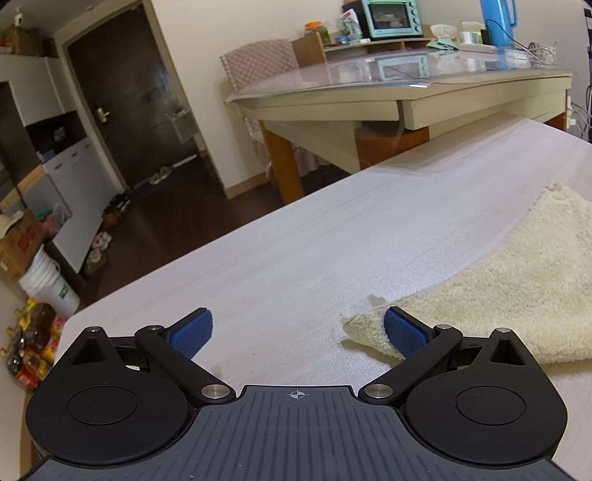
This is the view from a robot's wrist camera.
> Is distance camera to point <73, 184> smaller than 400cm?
yes
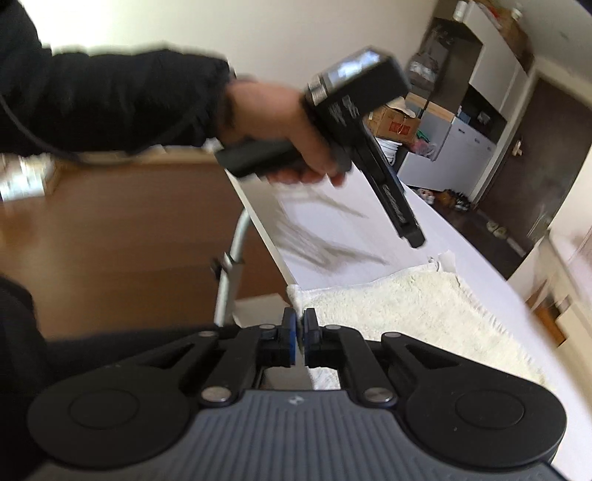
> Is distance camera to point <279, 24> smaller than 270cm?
yes
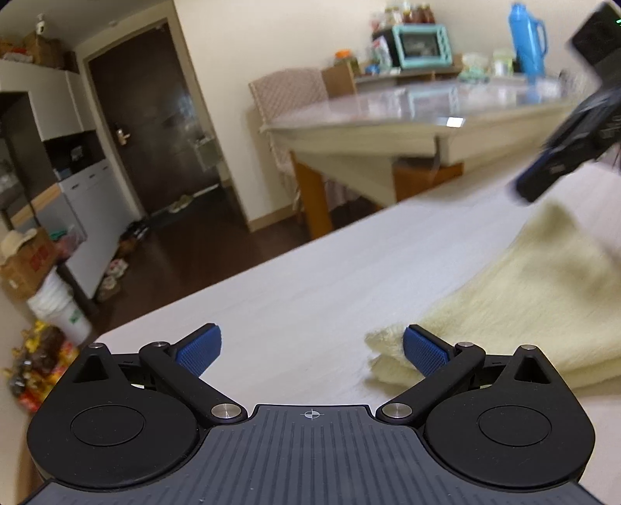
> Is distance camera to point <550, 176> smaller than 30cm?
yes
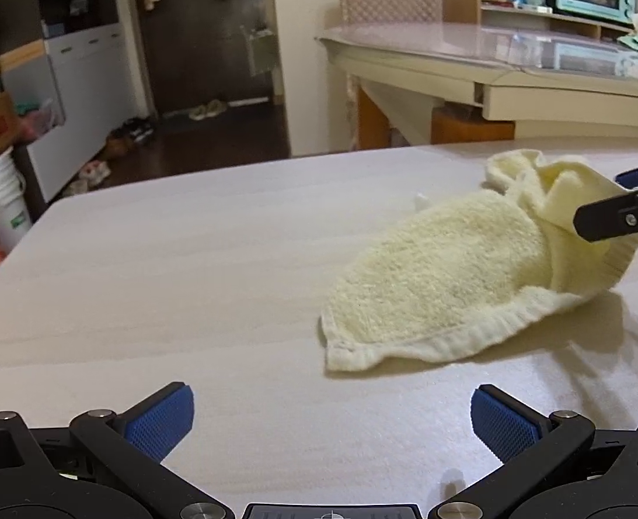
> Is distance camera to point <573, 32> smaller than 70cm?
no
